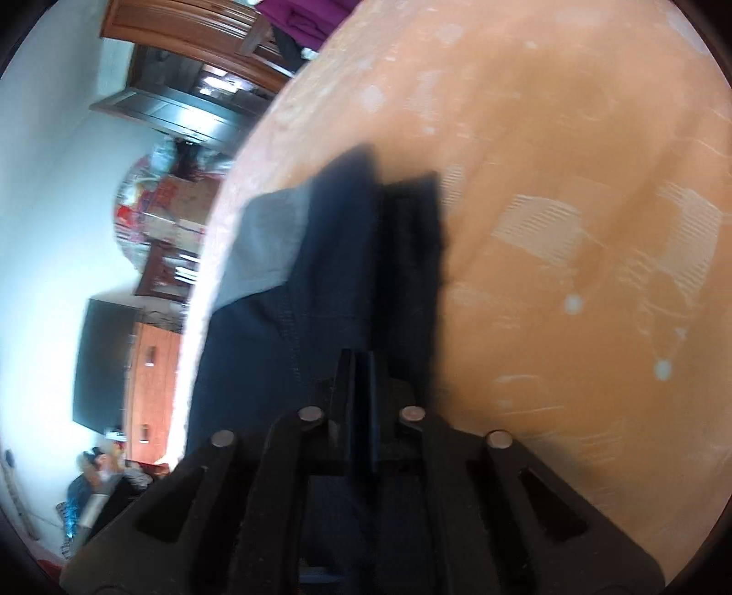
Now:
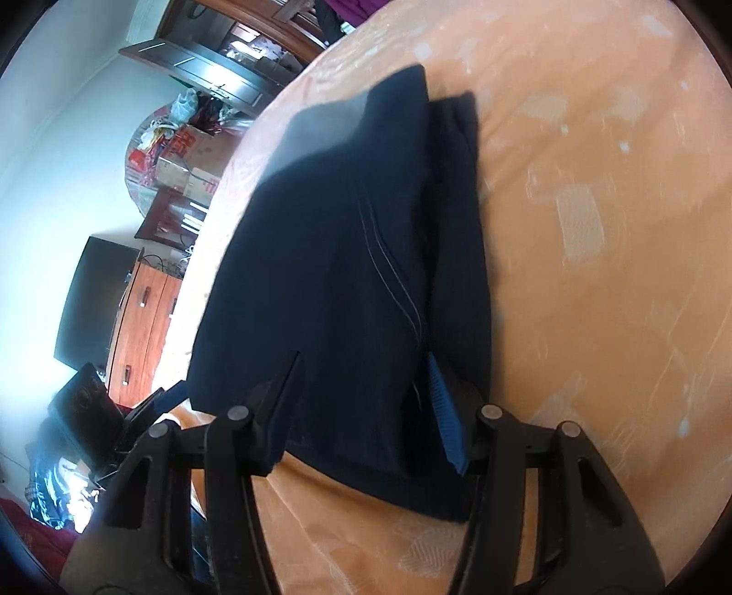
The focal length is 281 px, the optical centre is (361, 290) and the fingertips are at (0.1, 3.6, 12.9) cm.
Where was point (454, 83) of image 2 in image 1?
[411, 153]
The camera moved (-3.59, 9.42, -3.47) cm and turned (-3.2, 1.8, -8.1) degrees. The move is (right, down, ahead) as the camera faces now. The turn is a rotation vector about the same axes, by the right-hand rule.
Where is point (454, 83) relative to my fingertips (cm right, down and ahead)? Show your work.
Same point in image 1: (411, 153)
Lens distortion: too large to triangulate
Depth by eye ≈ 18.5 cm
Right of the camera ≈ 8.1 cm
Down from the camera ≈ -17.9 cm
Offset = (right, down, depth) - fingertips = (8.1, -17.9, 18.5) - (0.1, 3.6, 12.9) = (8.0, -21.5, 5.6) cm
If I closed now, would that point be between the fingertips? no
